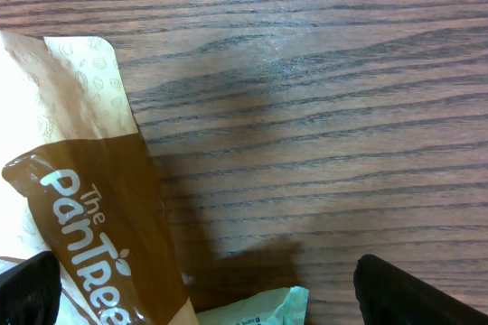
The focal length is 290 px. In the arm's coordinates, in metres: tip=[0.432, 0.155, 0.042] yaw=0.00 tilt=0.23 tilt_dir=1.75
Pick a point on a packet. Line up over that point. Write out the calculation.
Packet: at (43, 181)
Going straight down, the gripper lands at: (219, 214)
Offset right in the image ≈ -0.052 m
Offset up in the image ≈ 0.029 m
Image right, in the arm's axes = (cos(yaw), sin(yaw)) = (cos(0.00), sin(0.00)) = (1.000, 0.000)
Image up, in the arm's axes = (-sin(yaw), cos(yaw)) = (0.000, 1.000)
Move = offset right × image right + offset up × image up = -0.052 × (1.000, 0.000) + 0.029 × (0.000, 1.000) = (-0.052, 0.029) m
Goal = tip + move = (0.432, 0.155) + (-0.052, 0.029) = (0.380, 0.184) m
Distance to move = √((-0.052)² + 0.029²) = 0.060 m
Lined up to begin with (within 0.02 m)? 0.060 ≥ 0.02, so no
